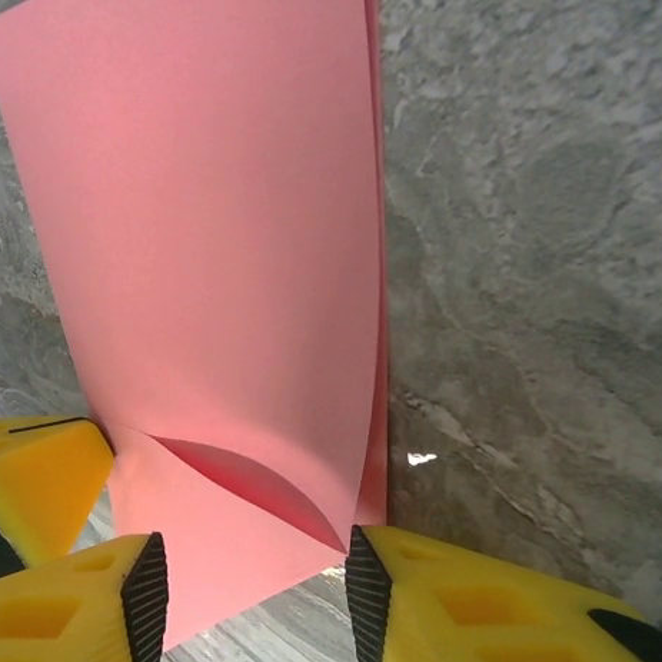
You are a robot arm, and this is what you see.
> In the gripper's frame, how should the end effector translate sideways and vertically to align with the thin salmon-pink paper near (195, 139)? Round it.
It's 1 centimetre to the left and 6 centimetres up in the gripper's frame.
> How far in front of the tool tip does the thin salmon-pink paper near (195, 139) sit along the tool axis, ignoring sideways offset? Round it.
3 centimetres.
